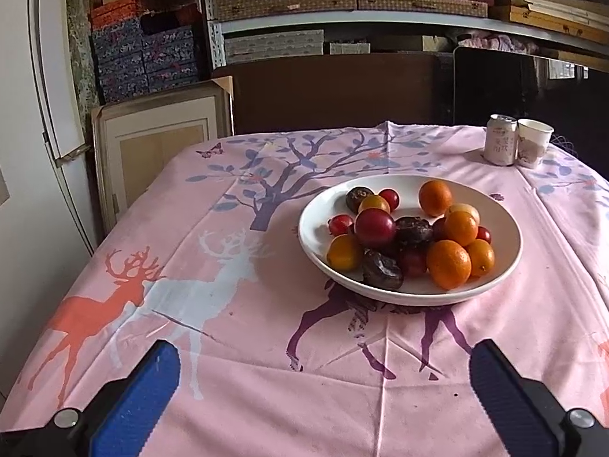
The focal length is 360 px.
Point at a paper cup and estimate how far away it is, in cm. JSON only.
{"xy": [532, 132], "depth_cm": 56.3}
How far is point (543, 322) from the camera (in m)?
0.296
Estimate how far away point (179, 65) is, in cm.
129.0
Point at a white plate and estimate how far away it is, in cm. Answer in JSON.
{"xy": [333, 194], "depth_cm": 47.0}
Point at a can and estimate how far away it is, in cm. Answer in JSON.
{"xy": [500, 129], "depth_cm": 58.3}
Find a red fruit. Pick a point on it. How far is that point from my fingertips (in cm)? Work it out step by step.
Where the fingertips would meet: at (323, 338), depth: about 13.1 cm
Red fruit: at (375, 228), depth: about 33.9 cm
Forward = object depth - fingertip depth = 33.9 - 13.1 = 20.8 cm
Right of the fingertips: about 5.0 cm
Down from the fingertips: about -5.1 cm
Distance = sqrt(forward^2 + right^2 + down^2) = sqrt(20.8^2 + 5.0^2 + (-5.1)^2) = 22.0 cm
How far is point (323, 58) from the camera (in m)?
1.233
